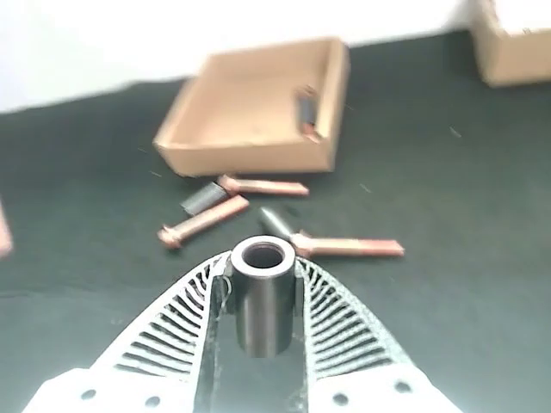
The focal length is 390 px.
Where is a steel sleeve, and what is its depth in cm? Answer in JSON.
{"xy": [263, 314], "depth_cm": 12.5}
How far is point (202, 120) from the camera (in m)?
0.415
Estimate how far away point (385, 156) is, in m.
0.329
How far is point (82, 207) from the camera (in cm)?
39.3
